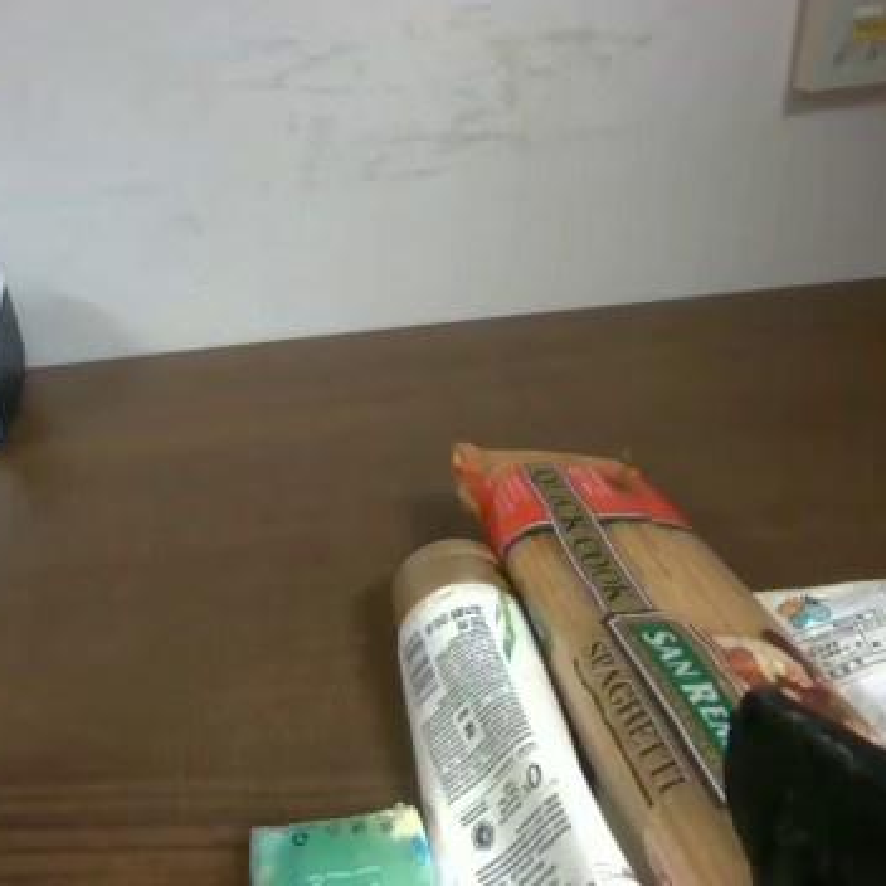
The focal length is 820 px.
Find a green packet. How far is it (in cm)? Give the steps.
Pixel: (366, 849)
Edges: (252, 845), (426, 845)
Apparent span = 426 - 252 = 174 px
Physical span ≈ 5.1 cm
Depth = focal length * physical span / apparent span = 820 * 5.1 / 174 = 24.0 cm
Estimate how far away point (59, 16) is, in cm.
52.2
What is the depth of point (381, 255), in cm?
60.5
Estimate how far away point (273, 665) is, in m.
0.341
